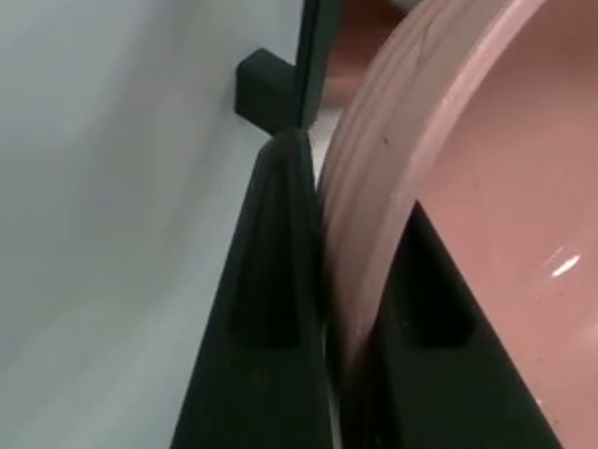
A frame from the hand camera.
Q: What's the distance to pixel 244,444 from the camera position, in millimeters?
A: 65 mm
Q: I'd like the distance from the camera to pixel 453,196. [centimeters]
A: 15.0 cm
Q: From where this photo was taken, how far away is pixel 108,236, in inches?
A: 5.6 in
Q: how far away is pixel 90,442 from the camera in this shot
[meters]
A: 0.203 m
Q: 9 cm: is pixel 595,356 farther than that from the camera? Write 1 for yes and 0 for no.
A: 1
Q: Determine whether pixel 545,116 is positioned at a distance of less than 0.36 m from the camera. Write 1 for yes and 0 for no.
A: 1
